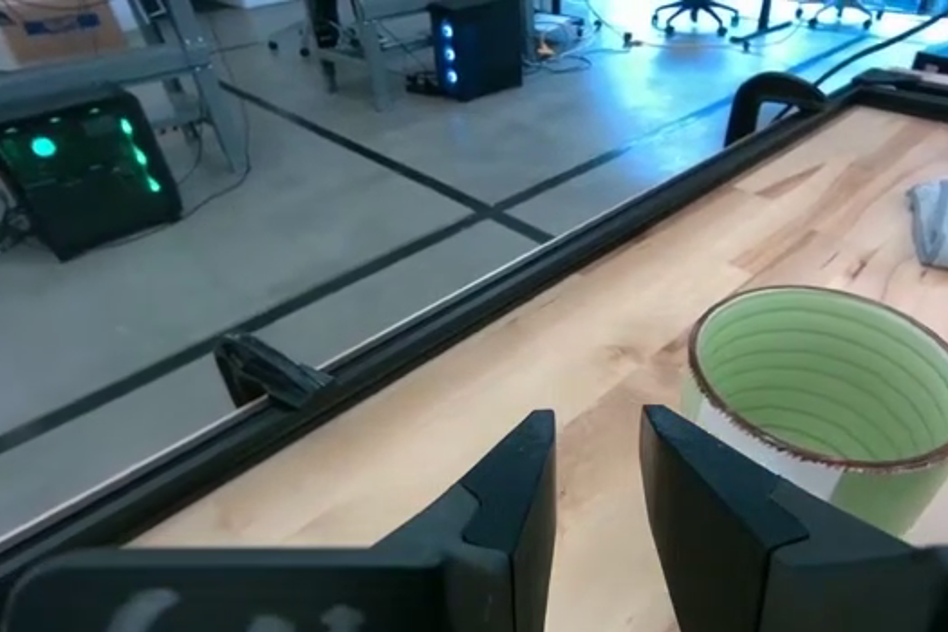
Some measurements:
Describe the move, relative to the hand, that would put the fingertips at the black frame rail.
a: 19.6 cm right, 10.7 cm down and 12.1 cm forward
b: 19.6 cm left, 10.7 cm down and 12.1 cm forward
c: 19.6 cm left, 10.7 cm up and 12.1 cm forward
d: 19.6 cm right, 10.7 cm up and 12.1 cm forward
b
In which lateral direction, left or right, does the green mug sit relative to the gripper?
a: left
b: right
b
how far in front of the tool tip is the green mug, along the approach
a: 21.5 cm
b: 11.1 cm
b
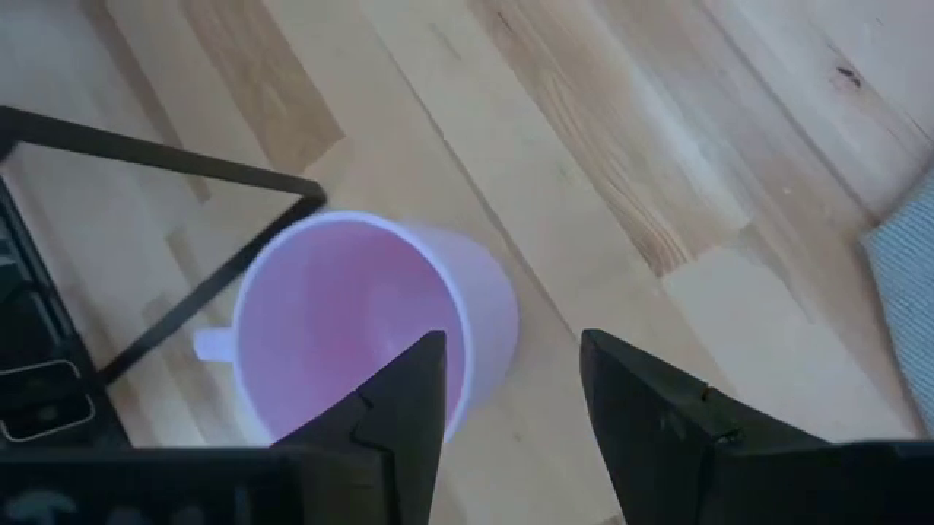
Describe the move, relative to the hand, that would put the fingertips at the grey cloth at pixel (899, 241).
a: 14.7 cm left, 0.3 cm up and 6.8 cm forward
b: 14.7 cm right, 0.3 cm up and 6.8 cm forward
b
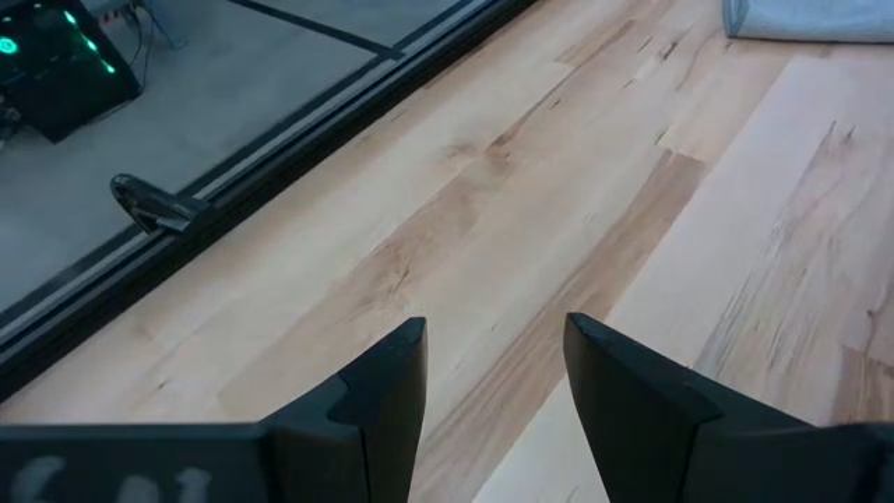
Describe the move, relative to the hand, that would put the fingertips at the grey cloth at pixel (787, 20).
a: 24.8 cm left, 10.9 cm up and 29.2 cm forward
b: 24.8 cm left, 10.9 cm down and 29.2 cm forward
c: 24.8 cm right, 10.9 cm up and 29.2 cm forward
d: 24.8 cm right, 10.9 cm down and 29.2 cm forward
c
